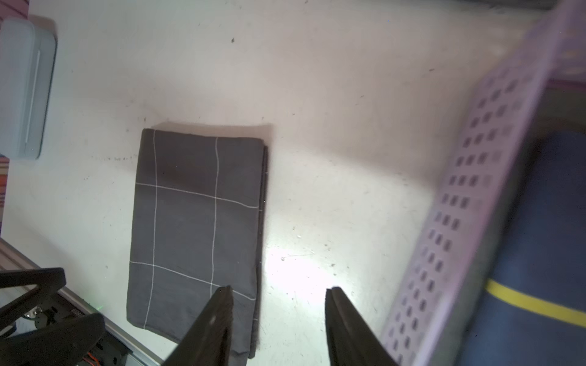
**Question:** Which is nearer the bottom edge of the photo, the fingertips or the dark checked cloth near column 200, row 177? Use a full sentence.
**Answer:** The fingertips are nearer the bottom of the photo than the dark checked cloth near column 200, row 177.

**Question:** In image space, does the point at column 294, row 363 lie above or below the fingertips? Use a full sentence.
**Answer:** The point at column 294, row 363 appears below the fingertips in the image.

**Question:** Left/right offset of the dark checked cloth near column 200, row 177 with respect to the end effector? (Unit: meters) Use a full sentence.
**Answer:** For the fingers to line up with the dark checked cloth near column 200, row 177, the hand should shift 0.103 meters left.

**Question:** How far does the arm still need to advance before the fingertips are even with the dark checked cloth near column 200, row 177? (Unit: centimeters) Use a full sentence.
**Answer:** Along the gripper's pointing direction, the dark checked cloth near column 200, row 177 lies ahead of the fingertips by 15.8 centimeters.

